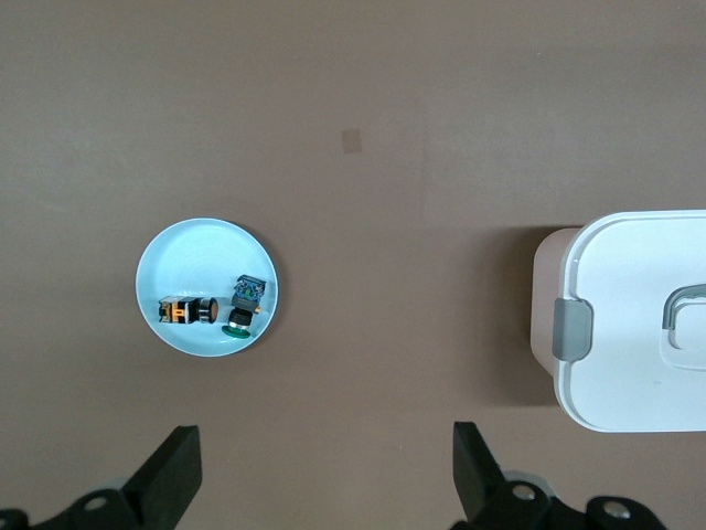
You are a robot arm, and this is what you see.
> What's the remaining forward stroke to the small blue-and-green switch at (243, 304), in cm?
roughly 38 centimetres
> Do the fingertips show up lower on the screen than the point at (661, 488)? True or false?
false
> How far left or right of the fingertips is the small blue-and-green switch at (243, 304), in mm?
left 136 millimetres
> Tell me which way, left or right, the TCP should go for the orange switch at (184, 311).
left
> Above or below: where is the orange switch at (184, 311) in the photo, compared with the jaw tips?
above
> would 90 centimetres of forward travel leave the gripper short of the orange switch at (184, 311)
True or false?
false
